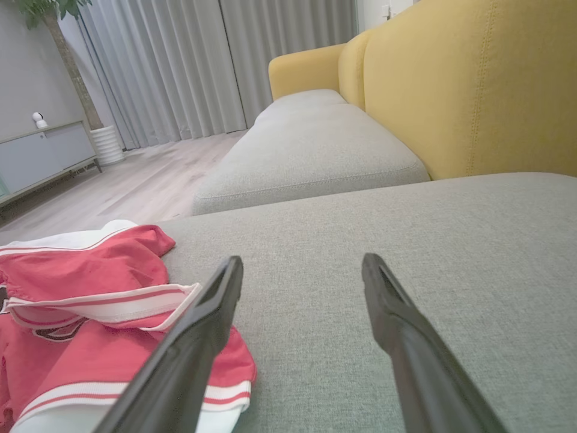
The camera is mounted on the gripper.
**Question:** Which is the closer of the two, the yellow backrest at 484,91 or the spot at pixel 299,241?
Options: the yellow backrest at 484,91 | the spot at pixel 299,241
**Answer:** the spot at pixel 299,241

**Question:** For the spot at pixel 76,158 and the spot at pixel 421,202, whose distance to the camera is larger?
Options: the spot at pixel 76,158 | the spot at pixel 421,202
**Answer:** the spot at pixel 76,158

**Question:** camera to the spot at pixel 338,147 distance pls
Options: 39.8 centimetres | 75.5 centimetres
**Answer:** 75.5 centimetres

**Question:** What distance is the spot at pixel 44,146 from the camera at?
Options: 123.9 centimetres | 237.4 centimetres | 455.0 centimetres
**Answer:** 237.4 centimetres

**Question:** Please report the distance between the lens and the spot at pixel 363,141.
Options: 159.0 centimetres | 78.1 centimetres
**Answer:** 78.1 centimetres

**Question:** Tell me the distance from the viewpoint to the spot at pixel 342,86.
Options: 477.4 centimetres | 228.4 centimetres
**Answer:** 228.4 centimetres

